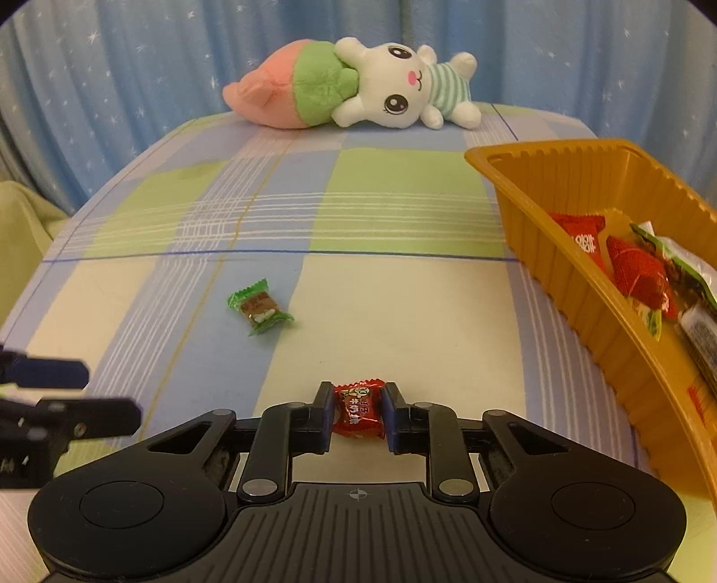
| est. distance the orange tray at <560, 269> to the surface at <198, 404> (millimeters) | 221 |
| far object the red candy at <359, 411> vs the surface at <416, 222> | surface at <416, 222> |
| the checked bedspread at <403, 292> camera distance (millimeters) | 216 |
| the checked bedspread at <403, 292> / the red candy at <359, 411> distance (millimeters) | 107 |
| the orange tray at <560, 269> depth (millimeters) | 160 |
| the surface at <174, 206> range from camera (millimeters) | 327 |
